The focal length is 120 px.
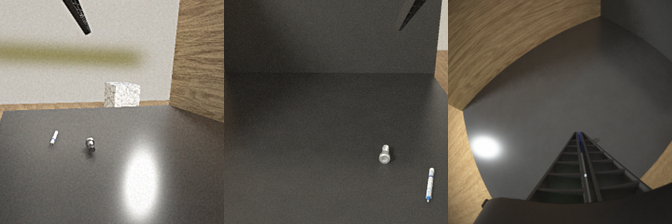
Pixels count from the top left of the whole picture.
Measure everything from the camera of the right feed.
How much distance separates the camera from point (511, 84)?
0.611m

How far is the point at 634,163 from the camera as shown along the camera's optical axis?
1.180ft

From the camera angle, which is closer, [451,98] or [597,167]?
[597,167]

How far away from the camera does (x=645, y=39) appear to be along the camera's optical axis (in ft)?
1.749

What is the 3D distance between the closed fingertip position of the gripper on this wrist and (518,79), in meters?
0.558

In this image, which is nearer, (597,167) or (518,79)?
(597,167)

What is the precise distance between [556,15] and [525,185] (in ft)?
2.920

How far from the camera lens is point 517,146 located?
48.5 centimetres

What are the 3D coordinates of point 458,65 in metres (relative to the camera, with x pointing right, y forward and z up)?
(-0.541, 0.450, 0.237)

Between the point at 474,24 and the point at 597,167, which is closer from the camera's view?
the point at 597,167

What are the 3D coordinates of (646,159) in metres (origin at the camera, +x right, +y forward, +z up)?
(0.321, 0.353, -0.180)

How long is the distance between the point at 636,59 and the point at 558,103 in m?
0.468

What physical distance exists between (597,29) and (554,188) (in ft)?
2.788

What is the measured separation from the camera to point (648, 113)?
0.408 metres

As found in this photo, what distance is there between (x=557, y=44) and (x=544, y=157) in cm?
61.4

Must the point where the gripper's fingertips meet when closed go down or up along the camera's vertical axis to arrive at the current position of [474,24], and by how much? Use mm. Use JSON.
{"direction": "up", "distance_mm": 427}

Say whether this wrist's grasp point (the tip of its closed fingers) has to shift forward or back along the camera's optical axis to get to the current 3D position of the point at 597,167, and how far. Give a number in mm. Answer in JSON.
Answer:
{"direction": "back", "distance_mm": 72}

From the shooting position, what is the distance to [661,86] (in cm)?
42.8

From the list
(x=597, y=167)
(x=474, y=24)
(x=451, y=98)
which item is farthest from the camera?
(x=451, y=98)

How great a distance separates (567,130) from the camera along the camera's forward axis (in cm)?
46.2

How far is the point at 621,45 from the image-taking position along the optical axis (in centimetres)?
55.7

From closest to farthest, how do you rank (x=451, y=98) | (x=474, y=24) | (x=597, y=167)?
(x=597, y=167) < (x=474, y=24) < (x=451, y=98)

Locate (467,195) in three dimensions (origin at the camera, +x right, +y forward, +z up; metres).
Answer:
(-1.470, 1.196, -1.264)

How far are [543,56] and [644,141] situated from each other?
653 millimetres

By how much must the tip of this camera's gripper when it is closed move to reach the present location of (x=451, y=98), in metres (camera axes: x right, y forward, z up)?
(-0.702, 0.390, 0.111)

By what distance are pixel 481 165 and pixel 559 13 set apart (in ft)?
3.090

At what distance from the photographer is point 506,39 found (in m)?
0.535
